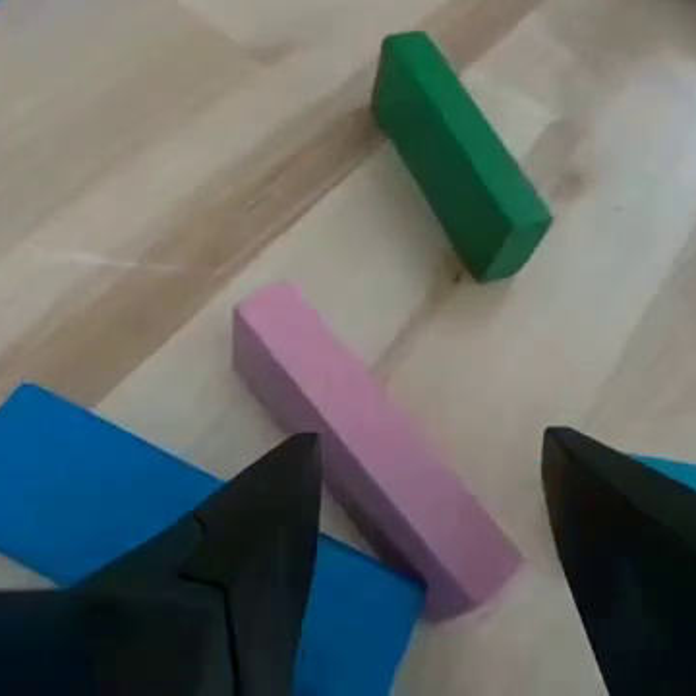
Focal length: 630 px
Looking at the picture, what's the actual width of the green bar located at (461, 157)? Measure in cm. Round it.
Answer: Around 3 cm, I'd say.
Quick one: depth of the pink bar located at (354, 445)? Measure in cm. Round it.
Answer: I'd estimate 12 cm.
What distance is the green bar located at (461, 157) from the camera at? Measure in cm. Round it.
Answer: That's 16 cm.
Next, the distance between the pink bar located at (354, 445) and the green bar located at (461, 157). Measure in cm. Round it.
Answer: Roughly 9 cm in a straight line.
